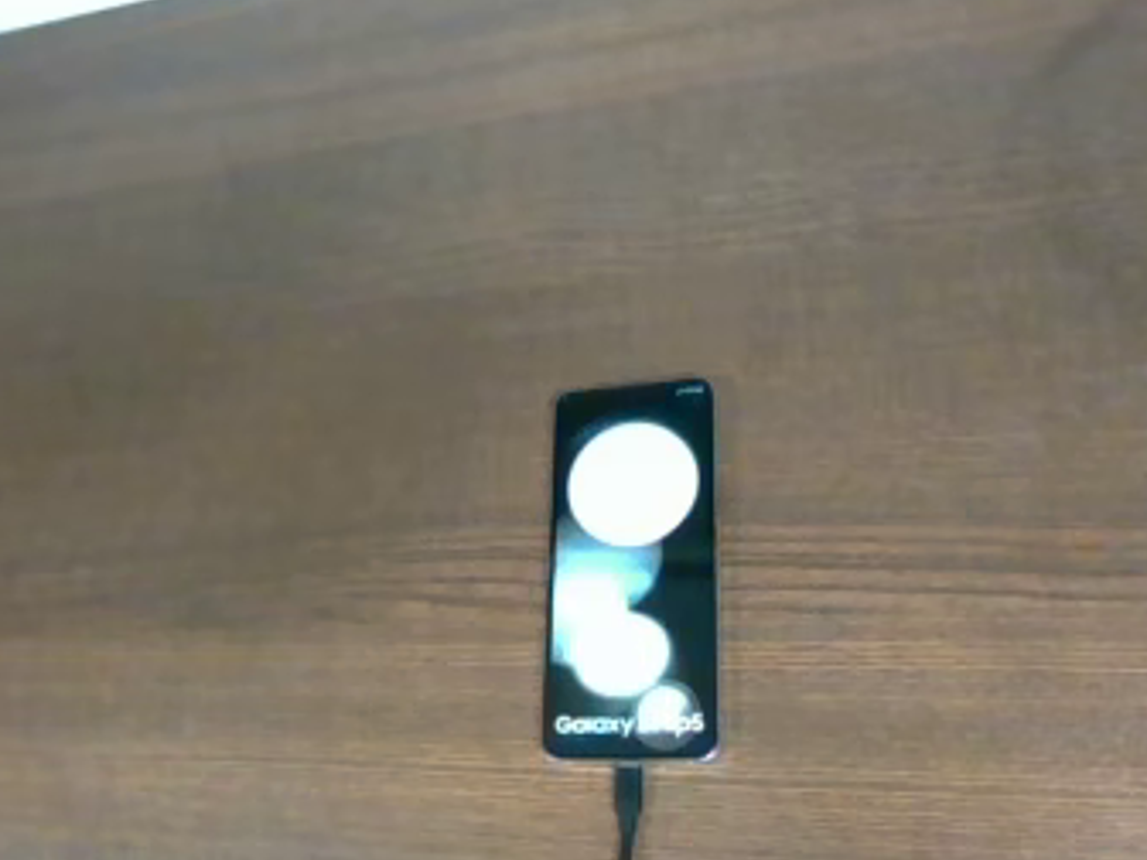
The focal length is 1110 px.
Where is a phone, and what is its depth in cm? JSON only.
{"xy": [633, 602], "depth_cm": 46.1}
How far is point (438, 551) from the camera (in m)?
0.50
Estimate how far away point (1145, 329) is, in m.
0.44
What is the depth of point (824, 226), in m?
0.51
